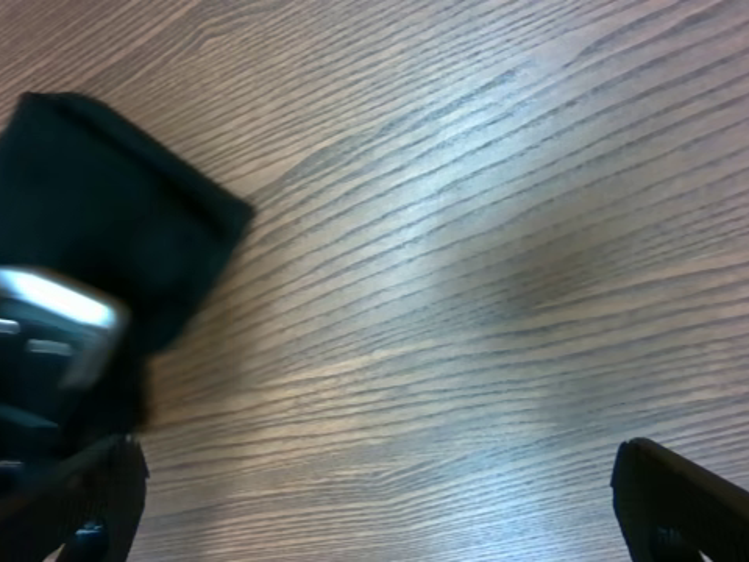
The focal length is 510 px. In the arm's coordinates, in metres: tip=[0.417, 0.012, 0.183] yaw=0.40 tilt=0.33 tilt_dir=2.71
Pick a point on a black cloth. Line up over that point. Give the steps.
Black cloth: pixel (81, 203)
Where the gripper would land: (458, 279)
Error right in the image ≈ -0.227 m
Error up in the image ≈ 0.038 m
Image right, in the arm's axes = (cos(yaw), sin(yaw)) = (cos(0.40), sin(0.40)) = (0.921, 0.389)
Image up, in the arm's axes = (-sin(yaw), cos(yaw)) = (-0.389, 0.921)
Move = error right × image right + error up × image up = -0.227 × (0.921, 0.389) + 0.038 × (-0.389, 0.921) = (-0.224, -0.053) m
Target = tip + move = (0.417, 0.012) + (-0.224, -0.053) = (0.193, -0.041) m
Distance to move = √((-0.224)² + (-0.053)²) = 0.230 m
Lined up before the move (within 0.02 m)? 0.230 ≥ 0.02, so no
